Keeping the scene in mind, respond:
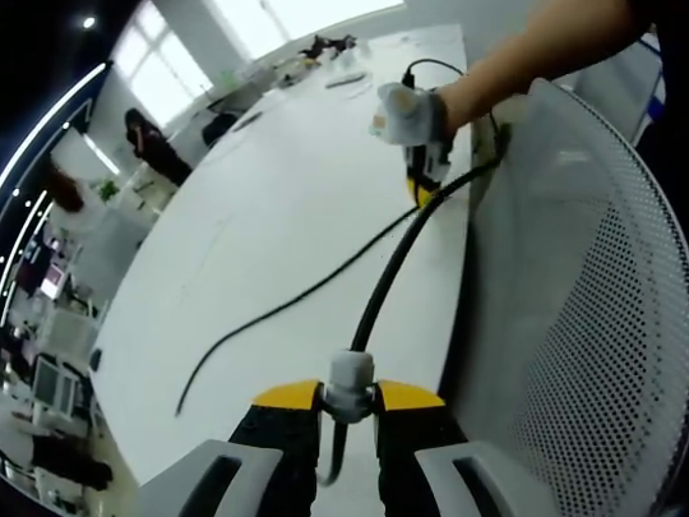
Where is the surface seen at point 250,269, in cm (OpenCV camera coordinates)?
(-17.9, 2.2, 49.6)

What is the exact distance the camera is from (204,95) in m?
2.378

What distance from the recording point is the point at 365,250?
1.337 ft

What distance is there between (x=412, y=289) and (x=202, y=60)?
10.130 feet

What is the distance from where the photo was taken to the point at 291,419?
73 millimetres

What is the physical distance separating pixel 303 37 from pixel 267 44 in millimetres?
383

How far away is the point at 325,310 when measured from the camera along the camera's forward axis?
1.237 ft

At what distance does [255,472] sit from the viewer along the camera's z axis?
4.6cm

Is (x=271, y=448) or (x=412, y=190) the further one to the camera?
(x=412, y=190)

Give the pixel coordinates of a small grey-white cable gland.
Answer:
(348, 384)

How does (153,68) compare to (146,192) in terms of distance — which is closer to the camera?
(153,68)

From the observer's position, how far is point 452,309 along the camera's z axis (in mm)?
303

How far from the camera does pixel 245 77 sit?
2001 mm

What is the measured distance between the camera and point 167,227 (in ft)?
2.796

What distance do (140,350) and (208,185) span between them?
1.995ft

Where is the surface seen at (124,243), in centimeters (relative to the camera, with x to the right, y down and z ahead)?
(-111.7, -8.1, 103.9)

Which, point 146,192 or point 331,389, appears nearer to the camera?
point 331,389

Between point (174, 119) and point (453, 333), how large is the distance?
3.902m
